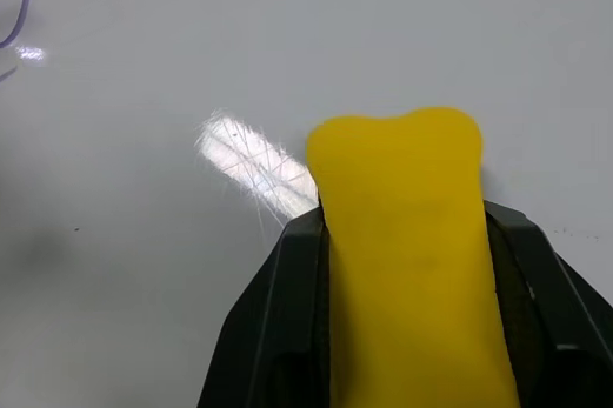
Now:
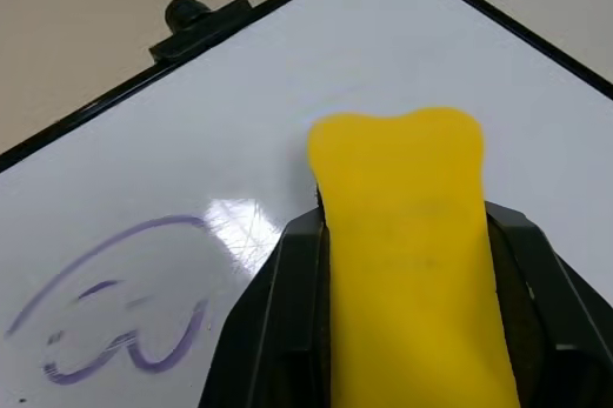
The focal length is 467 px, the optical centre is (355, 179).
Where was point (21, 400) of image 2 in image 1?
out of view
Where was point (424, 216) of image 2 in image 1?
moved
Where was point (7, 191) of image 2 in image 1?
out of view
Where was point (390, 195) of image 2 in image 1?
moved
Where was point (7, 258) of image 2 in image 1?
out of view
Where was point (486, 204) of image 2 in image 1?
on the gripper
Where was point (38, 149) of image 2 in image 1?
out of view
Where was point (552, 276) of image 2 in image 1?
on the gripper
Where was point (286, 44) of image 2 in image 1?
out of view
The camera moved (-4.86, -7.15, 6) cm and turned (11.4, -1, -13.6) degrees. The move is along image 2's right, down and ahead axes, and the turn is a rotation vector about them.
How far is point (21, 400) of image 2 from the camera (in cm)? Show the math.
In image 1: out of view, so can't triangulate
Depth ≈ 9.2 cm
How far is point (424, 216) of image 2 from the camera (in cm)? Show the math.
In image 1: it moved, so can't triangulate
Depth ≈ 8.9 cm
